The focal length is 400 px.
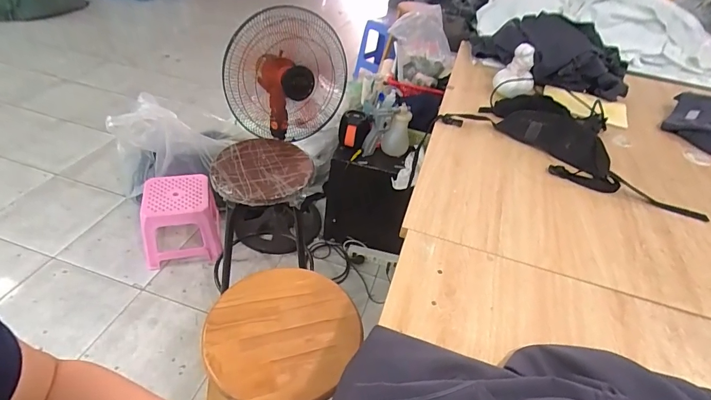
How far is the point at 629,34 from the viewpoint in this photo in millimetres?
1512

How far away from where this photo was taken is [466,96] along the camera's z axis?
125.6cm

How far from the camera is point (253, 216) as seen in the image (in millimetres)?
1796

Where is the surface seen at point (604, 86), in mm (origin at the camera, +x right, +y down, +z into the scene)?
(775, -353, 1234)

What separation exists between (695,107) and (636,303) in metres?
0.828

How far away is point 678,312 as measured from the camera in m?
0.650

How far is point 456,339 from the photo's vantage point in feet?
1.862

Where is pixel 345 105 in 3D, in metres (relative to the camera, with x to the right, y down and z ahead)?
(-0.051, -0.479, 2.011)

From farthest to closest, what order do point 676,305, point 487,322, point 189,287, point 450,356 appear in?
point 189,287, point 676,305, point 487,322, point 450,356

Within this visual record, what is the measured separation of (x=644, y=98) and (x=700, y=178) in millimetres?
396

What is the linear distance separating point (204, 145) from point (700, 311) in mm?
1499

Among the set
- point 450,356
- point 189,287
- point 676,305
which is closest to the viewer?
point 450,356

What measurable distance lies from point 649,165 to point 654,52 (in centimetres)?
83.2

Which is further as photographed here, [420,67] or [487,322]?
[420,67]

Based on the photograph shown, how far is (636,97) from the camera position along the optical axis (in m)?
1.249

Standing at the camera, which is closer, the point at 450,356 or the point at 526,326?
the point at 450,356

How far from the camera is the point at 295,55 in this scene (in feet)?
4.485

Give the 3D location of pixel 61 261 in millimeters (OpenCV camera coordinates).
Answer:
(-1083, 229, 1463)

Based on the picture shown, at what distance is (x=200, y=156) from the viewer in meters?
1.563

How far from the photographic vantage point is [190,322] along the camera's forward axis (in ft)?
4.530

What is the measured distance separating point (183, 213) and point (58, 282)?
507mm

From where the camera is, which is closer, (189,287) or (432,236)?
(432,236)

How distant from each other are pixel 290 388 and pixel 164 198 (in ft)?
3.643
